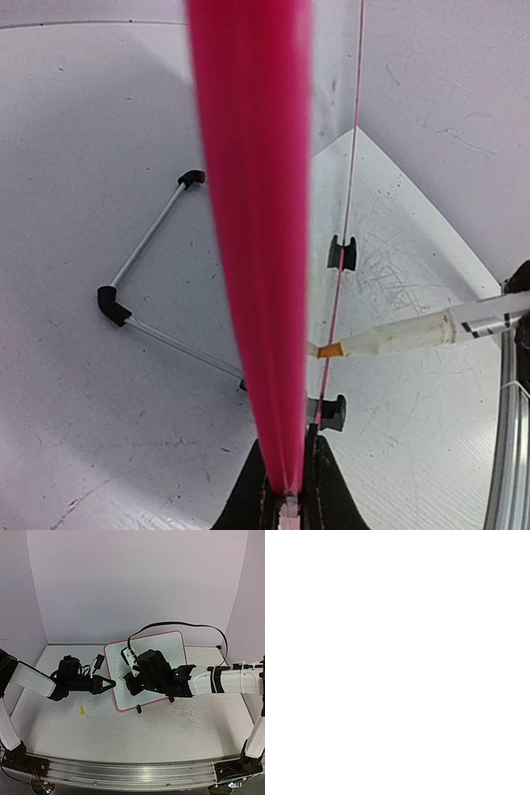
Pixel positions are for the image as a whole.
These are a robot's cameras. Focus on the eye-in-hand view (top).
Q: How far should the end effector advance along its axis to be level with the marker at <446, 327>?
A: 0.6 in.
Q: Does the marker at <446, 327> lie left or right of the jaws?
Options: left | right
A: right
